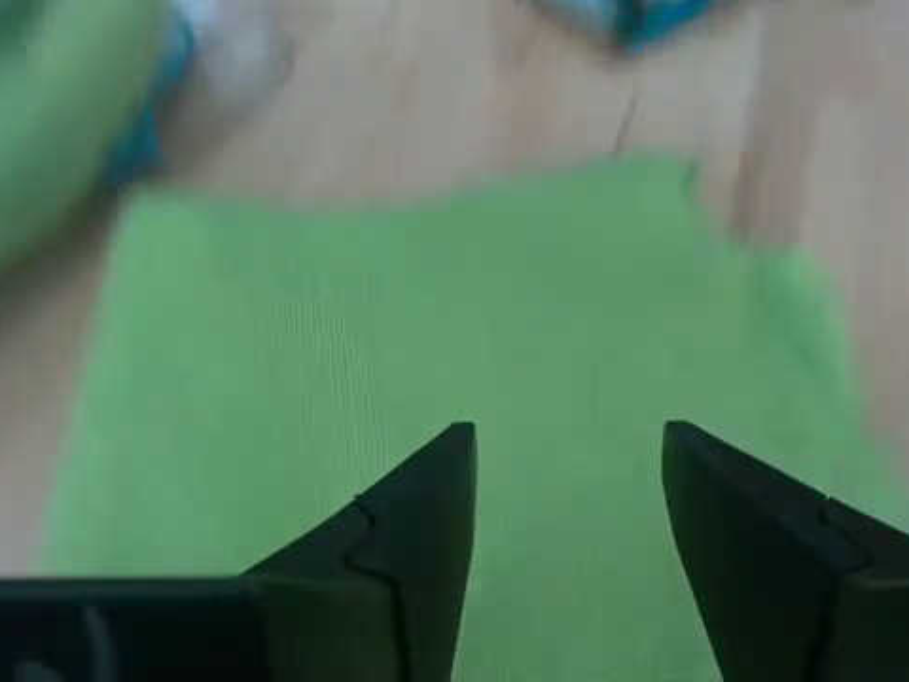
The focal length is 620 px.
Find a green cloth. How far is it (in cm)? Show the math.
Position in the image: (538, 305)
Endpoints: (76, 420), (860, 420)
Size in pixels = 860 - 76 = 784 px
Actual size: about 23.5 cm
Distance = focal length * actual size / size in pixels = 620 * 23.5 / 784 = 18.6 cm
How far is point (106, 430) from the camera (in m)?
0.178
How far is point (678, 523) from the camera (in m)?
0.097
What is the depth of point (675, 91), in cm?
25.5
